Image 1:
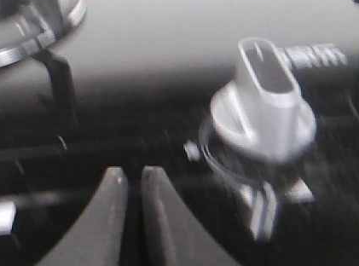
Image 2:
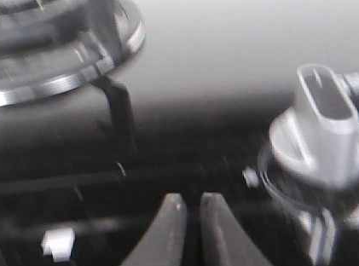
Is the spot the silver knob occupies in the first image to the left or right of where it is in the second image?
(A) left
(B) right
(A) left
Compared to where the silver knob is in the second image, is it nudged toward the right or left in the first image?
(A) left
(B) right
(A) left
